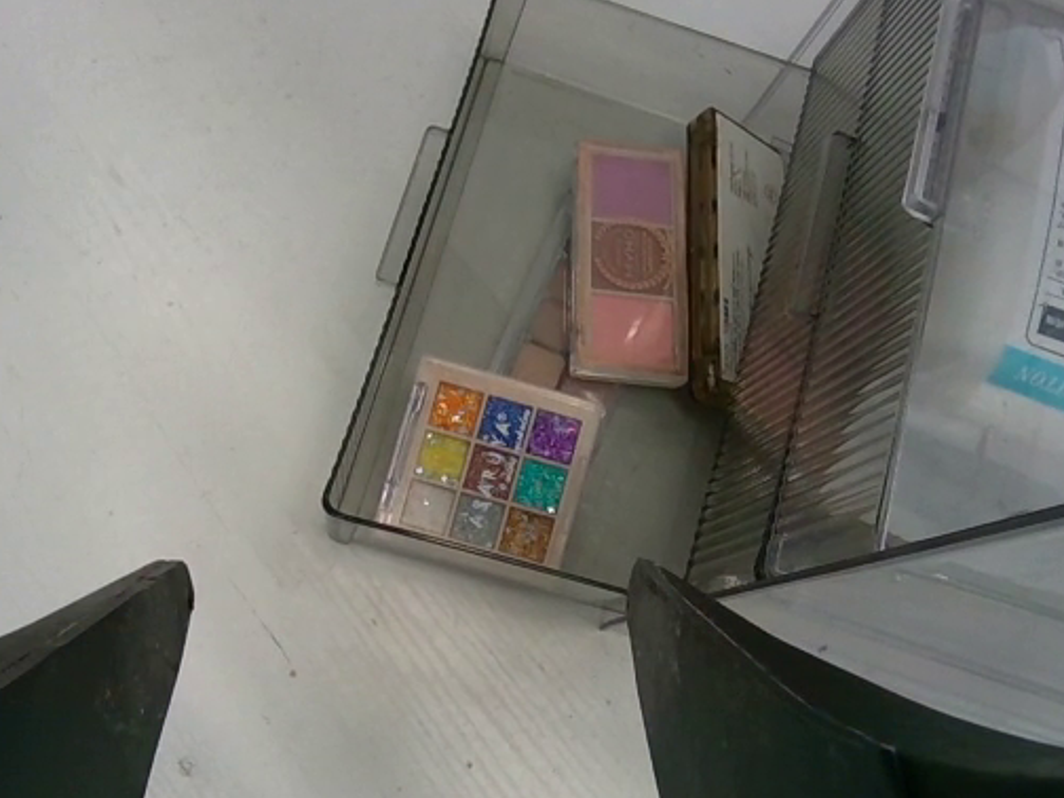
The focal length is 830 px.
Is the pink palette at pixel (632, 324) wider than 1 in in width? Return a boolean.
true
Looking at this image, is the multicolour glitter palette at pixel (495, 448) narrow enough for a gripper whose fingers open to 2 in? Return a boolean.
false
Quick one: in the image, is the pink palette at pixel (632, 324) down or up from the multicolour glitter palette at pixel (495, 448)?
up
